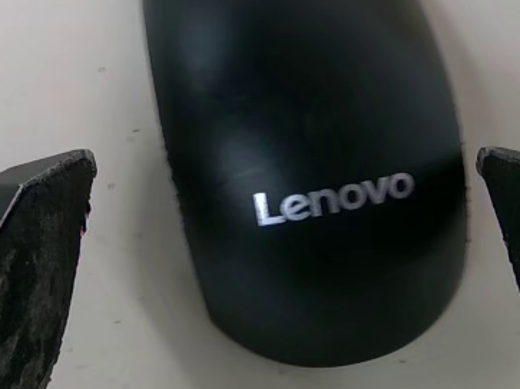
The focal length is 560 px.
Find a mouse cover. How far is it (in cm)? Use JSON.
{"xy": [304, 116], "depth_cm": 9.7}
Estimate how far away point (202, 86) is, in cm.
10.4
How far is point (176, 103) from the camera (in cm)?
10.6
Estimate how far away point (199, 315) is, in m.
0.11
